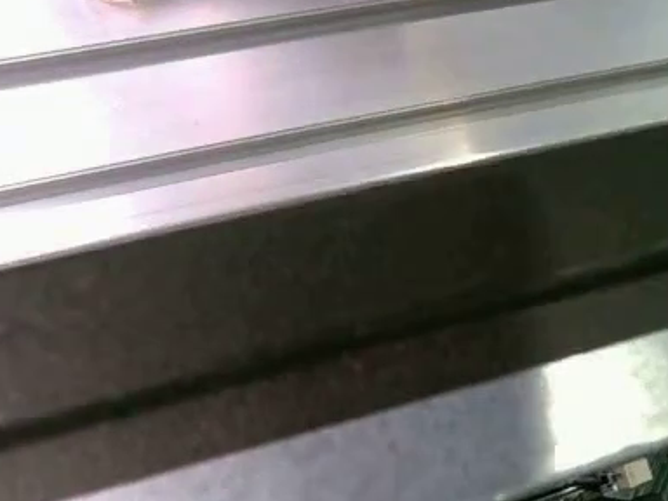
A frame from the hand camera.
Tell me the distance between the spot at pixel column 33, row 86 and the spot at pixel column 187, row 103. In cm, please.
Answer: 4.4
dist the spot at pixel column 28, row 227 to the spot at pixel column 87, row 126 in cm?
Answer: 3.5
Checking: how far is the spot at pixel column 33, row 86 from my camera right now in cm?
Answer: 22.1
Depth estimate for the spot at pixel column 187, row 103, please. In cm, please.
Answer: 22.2
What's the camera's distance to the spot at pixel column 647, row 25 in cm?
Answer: 24.3
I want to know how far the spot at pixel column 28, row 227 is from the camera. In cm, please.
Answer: 20.7
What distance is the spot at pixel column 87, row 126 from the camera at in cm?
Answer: 21.8
